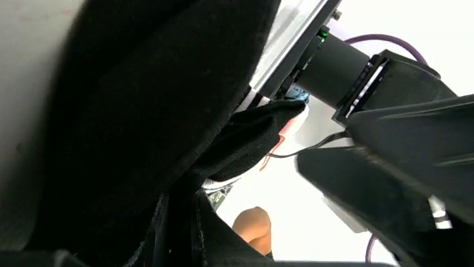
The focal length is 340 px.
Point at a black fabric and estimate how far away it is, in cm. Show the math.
Position in the image: (141, 118)
Endpoints: (64, 66), (222, 126)
Apparent span = √((222 - 64)² + (126 - 66)²) = 169 px
Real span ≈ 3.9 cm
Distance = focal length × real span / apparent span = 340 × 3.9 / 169 = 7.8 cm
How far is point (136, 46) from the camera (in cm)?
8.4
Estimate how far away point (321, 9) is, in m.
0.348
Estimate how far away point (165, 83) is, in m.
0.082
